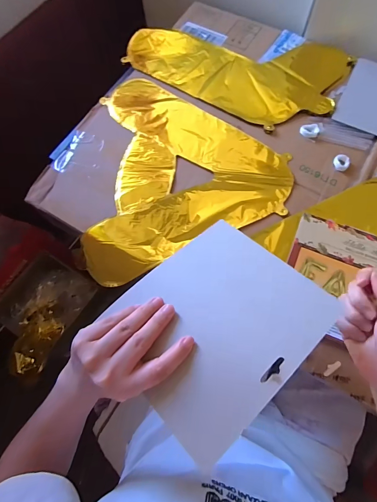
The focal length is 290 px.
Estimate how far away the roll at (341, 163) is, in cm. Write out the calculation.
Edges: (341, 154), (341, 172)
Real span ≈ 3.0 cm
Span in the image = 172 - 154 = 18 px
Distance = focal length · real span / span in the image = 290 · 3.0 / 18 = 48.3 cm
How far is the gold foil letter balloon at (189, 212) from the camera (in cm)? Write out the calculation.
Edges: (88, 272), (289, 156)
Real span ≈ 39.8 cm
Span in the image = √((289 - 88)² + (272 - 156)²) = 232 px
Distance = focal length · real span / span in the image = 290 · 39.8 / 232 = 49.8 cm
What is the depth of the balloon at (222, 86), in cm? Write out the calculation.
Edges: (121, 59), (342, 80)
Real span ≈ 43.6 cm
Span in the image = √((342 - 121)² + (80 - 59)²) = 222 px
Distance = focal length · real span / span in the image = 290 · 43.6 / 222 = 57.0 cm
